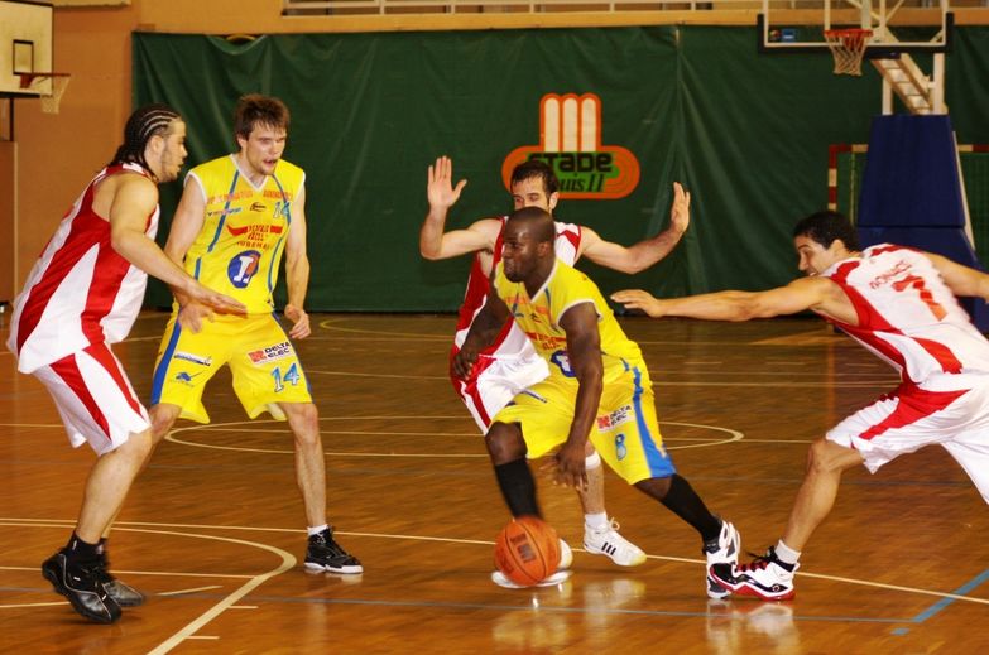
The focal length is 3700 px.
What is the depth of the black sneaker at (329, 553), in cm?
1493.0
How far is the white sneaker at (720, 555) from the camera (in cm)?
1387.0
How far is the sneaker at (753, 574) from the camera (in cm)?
1372.0
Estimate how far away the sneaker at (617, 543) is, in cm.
1470.0
